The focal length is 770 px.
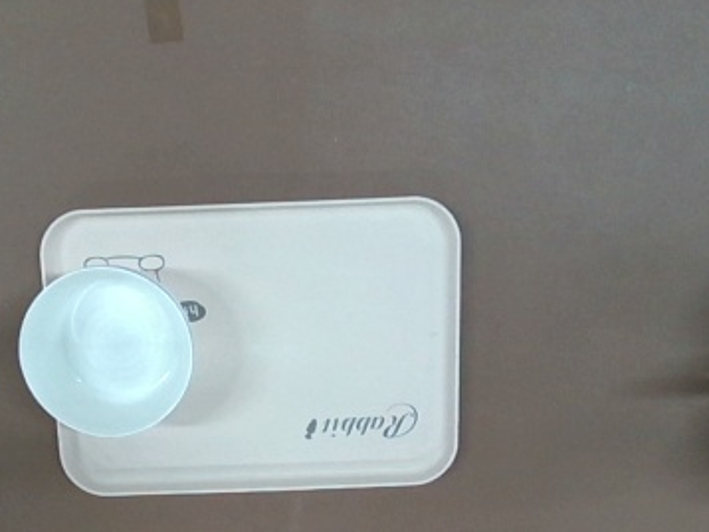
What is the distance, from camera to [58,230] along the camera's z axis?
1.794 ft

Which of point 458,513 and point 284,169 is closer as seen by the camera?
point 284,169

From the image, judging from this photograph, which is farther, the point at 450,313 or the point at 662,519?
the point at 662,519

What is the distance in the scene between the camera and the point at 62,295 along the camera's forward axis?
1.680ft

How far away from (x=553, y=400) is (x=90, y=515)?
1.225 ft

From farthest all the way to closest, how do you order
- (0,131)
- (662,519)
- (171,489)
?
(662,519), (171,489), (0,131)

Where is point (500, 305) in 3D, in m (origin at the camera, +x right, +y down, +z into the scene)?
(0.107, 0.031, 0.591)

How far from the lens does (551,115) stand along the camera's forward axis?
580 millimetres

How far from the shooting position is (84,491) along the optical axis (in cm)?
57.0

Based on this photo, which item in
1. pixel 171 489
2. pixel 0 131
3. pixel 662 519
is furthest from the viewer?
pixel 662 519

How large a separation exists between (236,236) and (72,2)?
19.7cm

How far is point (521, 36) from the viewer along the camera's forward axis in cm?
57.2

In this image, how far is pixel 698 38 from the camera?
586mm

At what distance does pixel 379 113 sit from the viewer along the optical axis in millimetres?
566

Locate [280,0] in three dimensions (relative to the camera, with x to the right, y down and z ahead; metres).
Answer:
(-0.053, -0.183, 0.551)

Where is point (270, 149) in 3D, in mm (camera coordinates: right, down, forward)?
(-61, -83, 560)

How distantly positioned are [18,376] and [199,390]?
13.9 cm

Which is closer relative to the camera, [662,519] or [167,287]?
[167,287]

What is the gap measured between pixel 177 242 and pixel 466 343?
0.229 m

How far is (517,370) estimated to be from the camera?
0.598 meters

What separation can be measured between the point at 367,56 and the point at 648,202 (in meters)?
0.231

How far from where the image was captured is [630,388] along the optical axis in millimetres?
609

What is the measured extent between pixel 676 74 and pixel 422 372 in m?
0.276
